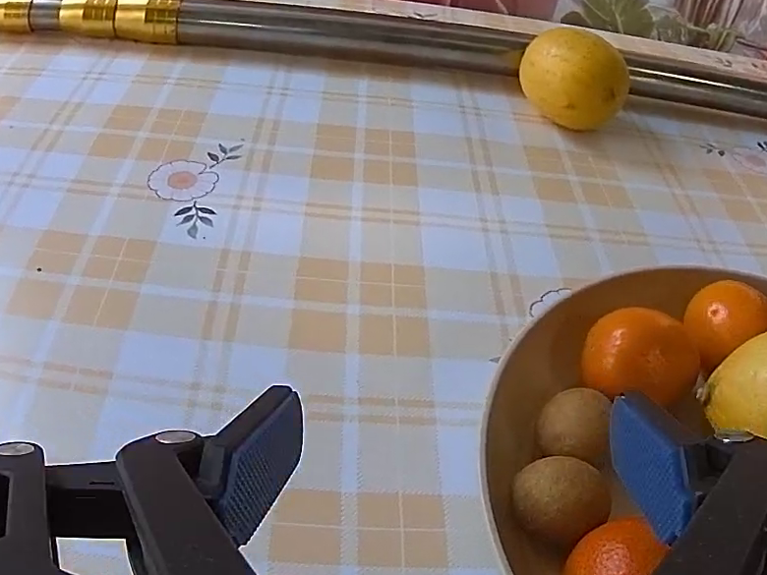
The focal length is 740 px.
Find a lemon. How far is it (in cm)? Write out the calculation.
Pixel: (572, 75)
Opposite edges: (535, 37), (613, 115)
Apparent size = sqrt((613 - 535)^2 + (115 - 37)^2) = 110 px
Real size ≈ 5.9 cm
Depth = focal length * real size / apparent size = 740 * 5.9 / 110 = 39.7 cm
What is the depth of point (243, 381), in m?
0.23
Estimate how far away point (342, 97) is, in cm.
38.6
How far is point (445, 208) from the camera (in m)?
0.32
